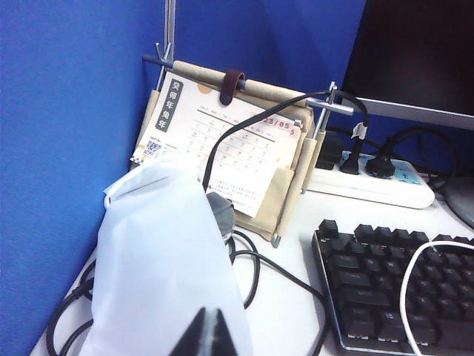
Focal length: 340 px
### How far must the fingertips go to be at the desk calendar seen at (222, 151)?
0.28 metres.

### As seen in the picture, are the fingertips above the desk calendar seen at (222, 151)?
No.

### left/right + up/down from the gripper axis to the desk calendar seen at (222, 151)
Left: 0.02 metres; down: 0.07 metres.

